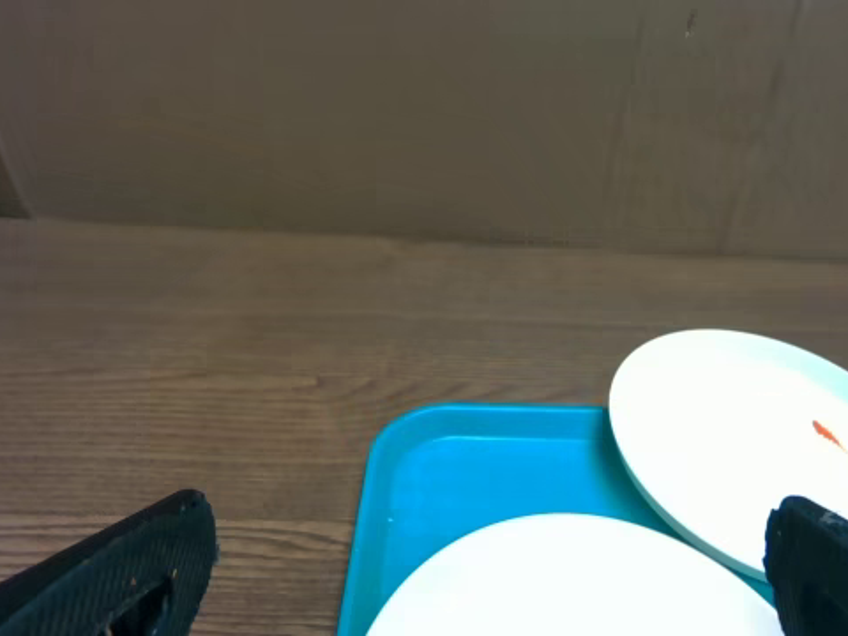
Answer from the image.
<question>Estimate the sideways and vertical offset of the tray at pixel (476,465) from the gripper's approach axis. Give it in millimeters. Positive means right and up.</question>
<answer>[-9, -147]</answer>
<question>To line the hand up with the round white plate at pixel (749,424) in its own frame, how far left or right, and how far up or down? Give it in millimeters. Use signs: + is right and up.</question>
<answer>[163, -146]</answer>
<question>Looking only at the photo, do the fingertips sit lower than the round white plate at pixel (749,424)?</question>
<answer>yes</answer>
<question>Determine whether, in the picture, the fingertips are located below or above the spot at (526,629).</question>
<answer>above</answer>
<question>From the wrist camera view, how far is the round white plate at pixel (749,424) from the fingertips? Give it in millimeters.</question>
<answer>313</answer>
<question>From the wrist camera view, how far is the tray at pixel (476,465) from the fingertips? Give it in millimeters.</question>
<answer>239</answer>
